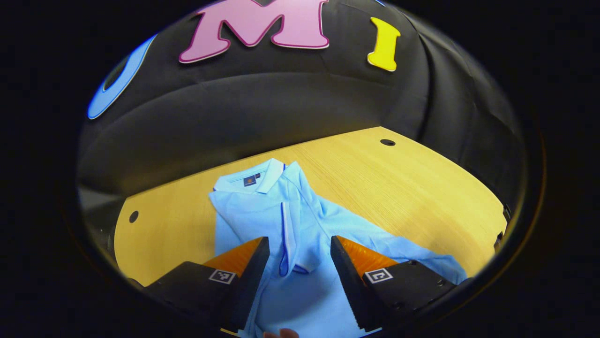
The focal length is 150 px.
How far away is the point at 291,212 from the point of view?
0.226m

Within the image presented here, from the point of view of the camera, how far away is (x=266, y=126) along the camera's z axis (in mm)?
352

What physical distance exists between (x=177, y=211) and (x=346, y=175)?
398 mm

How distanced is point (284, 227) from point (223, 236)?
10.3 cm

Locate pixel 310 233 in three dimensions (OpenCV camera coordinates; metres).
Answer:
(0.015, 0.098, 0.189)

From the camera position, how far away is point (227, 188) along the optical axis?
298mm

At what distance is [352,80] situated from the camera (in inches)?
13.19

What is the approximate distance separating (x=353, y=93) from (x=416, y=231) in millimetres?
427

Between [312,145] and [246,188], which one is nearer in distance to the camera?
[246,188]

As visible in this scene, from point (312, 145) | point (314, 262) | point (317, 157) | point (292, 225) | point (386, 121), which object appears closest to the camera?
point (314, 262)

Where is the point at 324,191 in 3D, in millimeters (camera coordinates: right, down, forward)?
(48, 44, 278)

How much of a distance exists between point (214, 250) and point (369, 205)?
271 millimetres

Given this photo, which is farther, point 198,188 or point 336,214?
point 198,188

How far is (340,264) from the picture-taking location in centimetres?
9.6

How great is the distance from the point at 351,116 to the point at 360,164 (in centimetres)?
20.9

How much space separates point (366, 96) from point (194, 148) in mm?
535

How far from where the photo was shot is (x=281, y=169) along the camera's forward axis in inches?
13.45

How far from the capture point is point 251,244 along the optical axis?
0.118 meters

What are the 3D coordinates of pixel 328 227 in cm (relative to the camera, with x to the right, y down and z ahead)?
(4.2, 9.2, 19.7)

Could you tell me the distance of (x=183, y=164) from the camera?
32.0 cm

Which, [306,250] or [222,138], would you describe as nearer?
[306,250]

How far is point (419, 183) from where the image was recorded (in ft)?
0.843

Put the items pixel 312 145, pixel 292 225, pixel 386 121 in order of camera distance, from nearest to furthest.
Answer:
pixel 292 225, pixel 312 145, pixel 386 121
